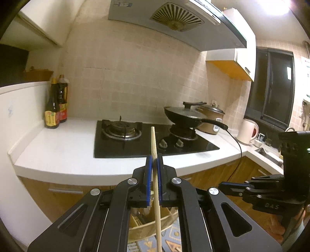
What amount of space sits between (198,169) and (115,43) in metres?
0.938

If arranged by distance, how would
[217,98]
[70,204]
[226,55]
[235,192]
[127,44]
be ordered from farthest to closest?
[217,98]
[226,55]
[127,44]
[70,204]
[235,192]

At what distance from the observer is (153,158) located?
0.398 ft

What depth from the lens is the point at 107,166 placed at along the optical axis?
1.188ft

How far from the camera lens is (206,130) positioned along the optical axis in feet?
3.320

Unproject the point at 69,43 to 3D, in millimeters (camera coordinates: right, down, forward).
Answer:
(-595, -592, 506)

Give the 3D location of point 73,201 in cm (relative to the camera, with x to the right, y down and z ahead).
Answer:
(-32.3, 29.0, 32.0)

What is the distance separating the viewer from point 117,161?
40.5 cm

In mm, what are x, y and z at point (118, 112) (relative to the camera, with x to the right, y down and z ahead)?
(-274, -123, 867)

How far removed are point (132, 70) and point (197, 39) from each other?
607 mm

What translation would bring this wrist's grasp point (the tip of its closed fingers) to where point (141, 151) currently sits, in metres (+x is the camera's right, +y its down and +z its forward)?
(-0.058, 0.061, 0.369)

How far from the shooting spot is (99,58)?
657 millimetres

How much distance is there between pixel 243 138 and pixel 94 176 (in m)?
1.222

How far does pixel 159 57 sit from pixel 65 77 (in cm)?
72.7

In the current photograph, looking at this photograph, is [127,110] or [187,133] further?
[127,110]

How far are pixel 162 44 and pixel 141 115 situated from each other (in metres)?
0.620

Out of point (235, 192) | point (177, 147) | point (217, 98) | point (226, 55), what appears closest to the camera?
point (235, 192)

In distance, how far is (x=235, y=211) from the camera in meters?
0.045

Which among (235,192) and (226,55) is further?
(226,55)

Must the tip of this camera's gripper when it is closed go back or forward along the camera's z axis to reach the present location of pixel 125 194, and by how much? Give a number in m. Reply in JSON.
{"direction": "back", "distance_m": 0.064}

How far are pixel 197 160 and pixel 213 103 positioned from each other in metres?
0.926

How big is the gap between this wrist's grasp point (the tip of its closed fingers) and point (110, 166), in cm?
29.6

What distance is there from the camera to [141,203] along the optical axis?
2.54 inches

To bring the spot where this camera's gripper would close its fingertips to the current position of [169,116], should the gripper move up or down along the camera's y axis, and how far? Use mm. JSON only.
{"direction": "up", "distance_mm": 113}

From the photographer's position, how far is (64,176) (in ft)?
0.872

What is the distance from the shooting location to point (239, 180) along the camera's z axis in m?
0.823

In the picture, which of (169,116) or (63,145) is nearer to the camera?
(63,145)
